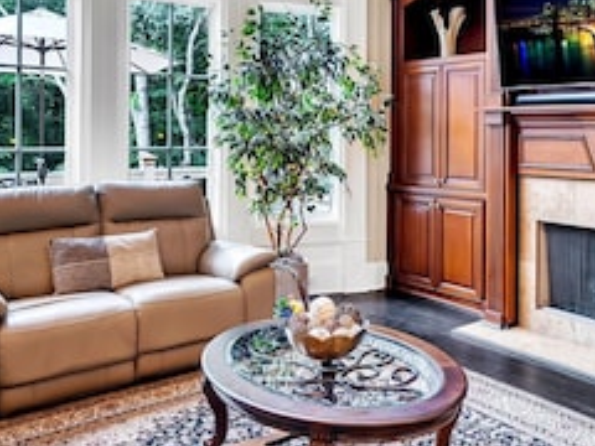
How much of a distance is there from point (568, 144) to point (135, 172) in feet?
10.2

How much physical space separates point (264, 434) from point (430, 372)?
3.27 feet

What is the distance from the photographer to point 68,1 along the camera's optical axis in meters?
4.92

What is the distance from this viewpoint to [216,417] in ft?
9.38

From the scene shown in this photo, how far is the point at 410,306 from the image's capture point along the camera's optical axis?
5.20 m

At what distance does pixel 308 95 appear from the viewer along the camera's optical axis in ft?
15.6

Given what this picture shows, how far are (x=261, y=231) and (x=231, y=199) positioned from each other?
1.22 feet

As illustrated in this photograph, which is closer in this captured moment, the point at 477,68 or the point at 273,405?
the point at 273,405

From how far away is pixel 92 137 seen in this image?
498 centimetres

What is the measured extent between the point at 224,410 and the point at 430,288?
283 cm

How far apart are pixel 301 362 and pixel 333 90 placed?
9.61ft

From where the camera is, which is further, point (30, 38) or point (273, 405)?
point (30, 38)

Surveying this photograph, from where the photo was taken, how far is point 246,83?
477 cm

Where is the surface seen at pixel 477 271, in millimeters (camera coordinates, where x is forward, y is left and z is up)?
(4876, -1332, -343)

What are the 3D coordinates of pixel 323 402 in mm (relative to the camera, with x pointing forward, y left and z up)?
(2314, -110, -564)

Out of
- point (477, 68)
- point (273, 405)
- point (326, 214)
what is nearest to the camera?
point (273, 405)

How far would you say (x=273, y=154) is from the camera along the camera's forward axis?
469cm

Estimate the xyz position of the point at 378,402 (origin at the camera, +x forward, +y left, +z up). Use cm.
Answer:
(229, -28, -57)

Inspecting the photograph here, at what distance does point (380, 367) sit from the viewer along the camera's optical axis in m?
2.63

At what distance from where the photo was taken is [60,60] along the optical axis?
16.3 feet

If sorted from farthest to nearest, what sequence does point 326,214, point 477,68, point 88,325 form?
point 326,214
point 477,68
point 88,325

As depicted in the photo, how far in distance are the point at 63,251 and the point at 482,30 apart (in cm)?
340
